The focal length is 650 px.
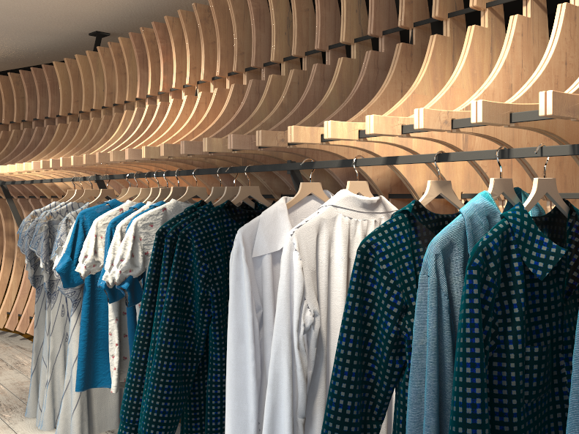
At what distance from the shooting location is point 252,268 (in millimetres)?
2136

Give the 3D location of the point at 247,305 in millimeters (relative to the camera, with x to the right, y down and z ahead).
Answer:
(-135, 282, 2086)

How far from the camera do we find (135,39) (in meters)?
4.71

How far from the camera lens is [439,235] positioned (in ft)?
4.99

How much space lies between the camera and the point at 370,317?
1.71 meters

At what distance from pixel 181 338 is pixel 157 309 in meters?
0.14

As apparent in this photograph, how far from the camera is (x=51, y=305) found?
12.3 feet

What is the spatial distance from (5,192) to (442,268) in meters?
4.59

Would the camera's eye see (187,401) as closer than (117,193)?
Yes

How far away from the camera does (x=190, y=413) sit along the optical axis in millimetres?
2566

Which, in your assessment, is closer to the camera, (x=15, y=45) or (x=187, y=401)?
(x=187, y=401)

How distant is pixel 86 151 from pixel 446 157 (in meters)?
3.69

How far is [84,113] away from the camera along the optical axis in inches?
224

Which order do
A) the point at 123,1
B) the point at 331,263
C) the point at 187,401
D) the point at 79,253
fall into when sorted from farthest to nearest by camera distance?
the point at 123,1
the point at 79,253
the point at 187,401
the point at 331,263

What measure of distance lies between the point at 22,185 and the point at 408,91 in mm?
4462

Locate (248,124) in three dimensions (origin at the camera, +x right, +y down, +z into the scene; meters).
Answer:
(-0.21, -0.48, 3.35)

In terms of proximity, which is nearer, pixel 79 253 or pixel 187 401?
pixel 187 401

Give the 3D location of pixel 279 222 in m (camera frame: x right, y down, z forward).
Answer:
(-0.03, 0.02, 2.17)

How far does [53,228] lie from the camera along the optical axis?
147 inches

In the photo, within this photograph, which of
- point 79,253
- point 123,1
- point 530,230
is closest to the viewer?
point 530,230

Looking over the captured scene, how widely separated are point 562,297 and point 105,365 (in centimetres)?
238

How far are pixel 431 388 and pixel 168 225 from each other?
140cm

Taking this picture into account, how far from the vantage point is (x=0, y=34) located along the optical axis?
19.0 feet
